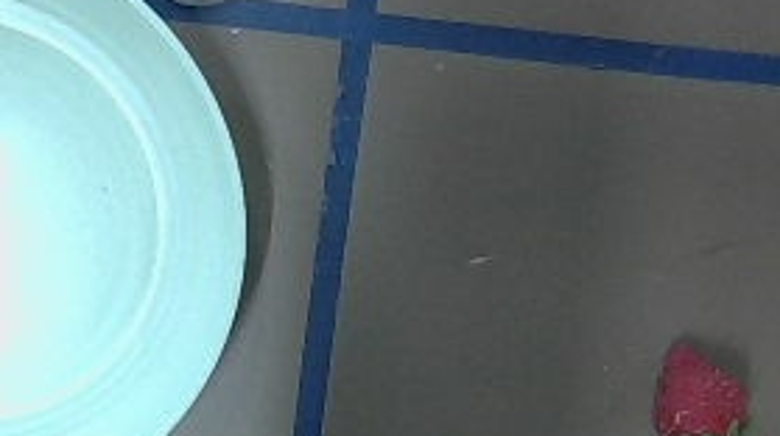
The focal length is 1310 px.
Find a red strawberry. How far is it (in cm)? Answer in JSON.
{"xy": [703, 403], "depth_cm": 43.1}
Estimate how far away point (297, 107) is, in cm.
43.8
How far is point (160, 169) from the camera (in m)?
0.43
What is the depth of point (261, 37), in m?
0.43
